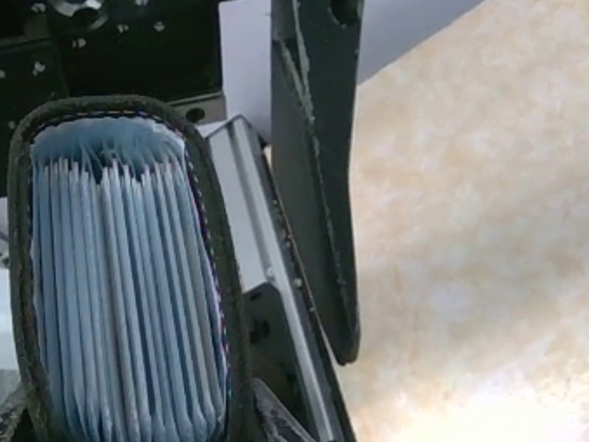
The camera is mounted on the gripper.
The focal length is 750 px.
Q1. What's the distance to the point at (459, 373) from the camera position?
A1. 0.509m

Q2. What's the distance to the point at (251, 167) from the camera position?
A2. 0.698m

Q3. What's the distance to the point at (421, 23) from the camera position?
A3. 0.734m

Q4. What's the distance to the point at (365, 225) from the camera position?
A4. 0.613m

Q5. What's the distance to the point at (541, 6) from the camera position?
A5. 0.635m

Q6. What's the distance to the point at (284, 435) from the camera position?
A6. 0.107m

